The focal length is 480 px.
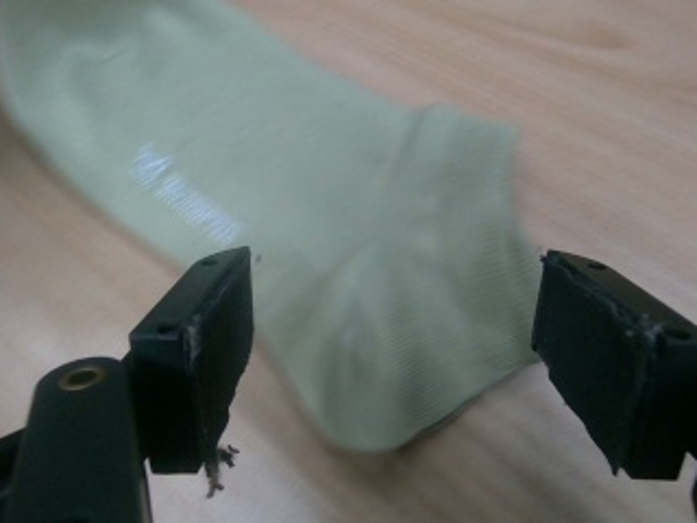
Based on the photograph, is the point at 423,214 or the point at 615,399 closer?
the point at 615,399

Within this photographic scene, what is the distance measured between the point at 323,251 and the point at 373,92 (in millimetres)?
60

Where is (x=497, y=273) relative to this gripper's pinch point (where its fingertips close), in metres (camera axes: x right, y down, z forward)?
(0.035, -0.003, 0.027)

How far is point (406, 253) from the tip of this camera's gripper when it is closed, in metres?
0.033

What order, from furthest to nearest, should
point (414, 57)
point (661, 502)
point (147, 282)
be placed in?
point (414, 57)
point (147, 282)
point (661, 502)

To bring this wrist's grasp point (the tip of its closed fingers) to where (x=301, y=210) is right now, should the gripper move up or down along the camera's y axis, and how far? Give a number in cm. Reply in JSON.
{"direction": "up", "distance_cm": 2.3}

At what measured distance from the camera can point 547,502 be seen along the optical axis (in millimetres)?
119

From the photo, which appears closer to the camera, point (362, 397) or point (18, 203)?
point (362, 397)

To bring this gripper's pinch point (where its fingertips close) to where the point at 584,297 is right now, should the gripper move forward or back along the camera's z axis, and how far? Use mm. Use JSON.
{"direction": "back", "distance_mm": 31}

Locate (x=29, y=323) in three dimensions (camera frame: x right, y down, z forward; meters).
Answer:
(-0.096, 0.019, 0.141)

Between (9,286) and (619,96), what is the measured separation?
8.13 inches

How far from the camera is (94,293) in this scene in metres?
0.144

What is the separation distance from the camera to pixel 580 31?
0.168 metres

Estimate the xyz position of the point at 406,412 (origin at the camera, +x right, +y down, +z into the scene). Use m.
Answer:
(0.016, 0.041, 0.128)

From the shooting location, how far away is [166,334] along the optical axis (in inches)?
2.69

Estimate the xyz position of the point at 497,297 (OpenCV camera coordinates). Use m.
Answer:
(0.043, 0.010, 0.137)

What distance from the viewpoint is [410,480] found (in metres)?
0.122

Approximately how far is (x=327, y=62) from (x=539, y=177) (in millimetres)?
83

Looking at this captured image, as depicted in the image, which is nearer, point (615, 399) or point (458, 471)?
point (615, 399)

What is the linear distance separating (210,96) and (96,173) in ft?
0.152

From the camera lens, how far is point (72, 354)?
0.450 feet

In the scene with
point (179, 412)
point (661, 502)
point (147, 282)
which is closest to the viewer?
point (179, 412)

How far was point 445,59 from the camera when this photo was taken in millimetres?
166

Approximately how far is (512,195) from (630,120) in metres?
0.049

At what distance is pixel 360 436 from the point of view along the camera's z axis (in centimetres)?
12.6

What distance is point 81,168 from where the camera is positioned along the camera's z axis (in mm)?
159

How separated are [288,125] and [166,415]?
113mm
